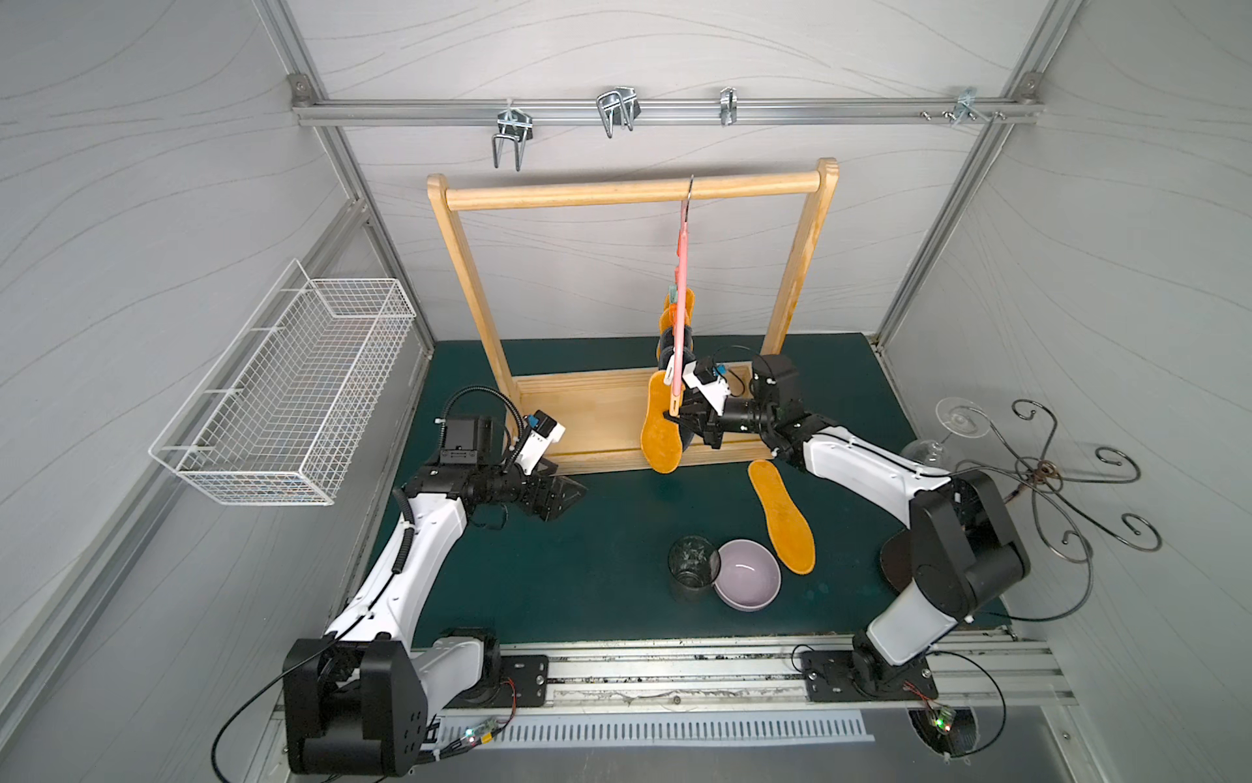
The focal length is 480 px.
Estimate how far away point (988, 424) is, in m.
0.68
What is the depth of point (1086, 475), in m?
0.71
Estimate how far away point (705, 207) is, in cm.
99.4
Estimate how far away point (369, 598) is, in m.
0.44
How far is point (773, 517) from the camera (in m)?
0.93
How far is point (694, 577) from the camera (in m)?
0.86
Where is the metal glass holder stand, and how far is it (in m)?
(1046, 481), 0.633 m
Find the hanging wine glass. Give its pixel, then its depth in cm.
(962, 417), 68.0 cm
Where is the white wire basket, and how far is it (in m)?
(327, 351), 0.776 m
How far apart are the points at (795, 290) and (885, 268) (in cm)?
48.5
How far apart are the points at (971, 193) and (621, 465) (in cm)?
88.2
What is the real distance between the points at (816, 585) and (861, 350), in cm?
64.9
